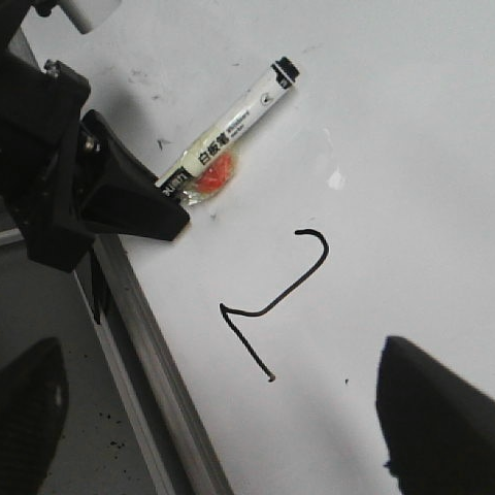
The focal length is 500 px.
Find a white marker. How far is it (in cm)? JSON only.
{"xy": [274, 83], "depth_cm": 26.3}
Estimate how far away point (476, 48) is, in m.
0.23
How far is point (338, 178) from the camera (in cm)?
25.3
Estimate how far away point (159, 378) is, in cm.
28.7
